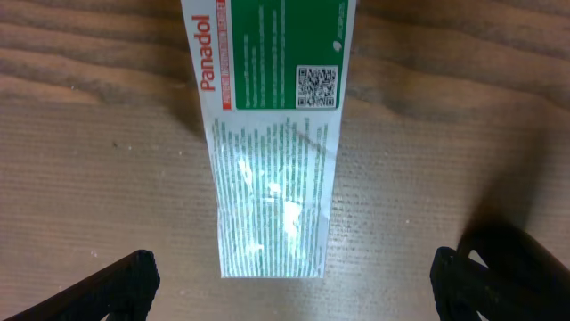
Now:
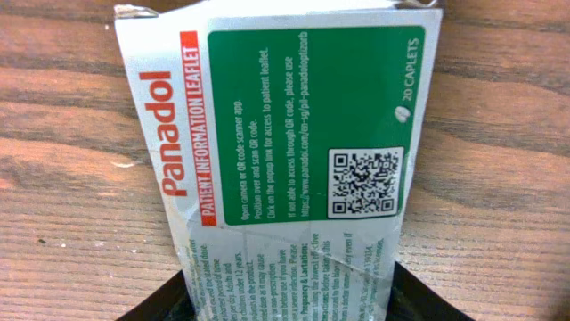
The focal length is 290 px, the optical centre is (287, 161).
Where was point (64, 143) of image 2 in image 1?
[136, 69]
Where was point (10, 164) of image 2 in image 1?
[98, 85]
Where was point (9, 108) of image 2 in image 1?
[101, 43]
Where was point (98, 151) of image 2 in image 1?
[159, 75]
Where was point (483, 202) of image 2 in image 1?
[427, 118]
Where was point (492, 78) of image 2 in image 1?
[430, 25]
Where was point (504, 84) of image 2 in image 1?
[439, 29]
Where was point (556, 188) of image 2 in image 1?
[477, 108]
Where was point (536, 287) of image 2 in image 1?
[466, 185]
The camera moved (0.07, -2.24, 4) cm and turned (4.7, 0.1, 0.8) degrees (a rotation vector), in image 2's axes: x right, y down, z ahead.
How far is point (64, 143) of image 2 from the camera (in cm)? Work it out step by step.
Same point in image 1: (136, 69)
Lens distortion: small
Corrected for the turn = (136, 69) rotated by (-4.7, -0.1, -0.8) degrees = (138, 97)
Disparity in x = 138 − 64 = 74 px
Pixels from centre = 138 − 287 = -149 px
Depth = (focal length × move right − pixels from centre × move ahead) / disparity = (290 × 0.07 − (-149) × 4) / 74 = (20.3 − (-596)) / 74 = 616.3 / 74 = 8.3 cm
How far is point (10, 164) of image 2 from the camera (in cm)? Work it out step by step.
Same point in image 1: (98, 85)
Lens distortion: small
Corrected for the turn = (98, 85) rotated by (-4.7, -0.1, -0.8) degrees = (100, 112)
Disparity in x = 100 − 10 = 90 px
Pixels from centre = 100 − 287 = -187 px
Depth = (focal length × move right − pixels from centre × move ahead) / disparity = (290 × 0.07 − (-187) × 4) / 90 = (20.3 − (-748)) / 90 = 768.3 / 90 = 8.5 cm
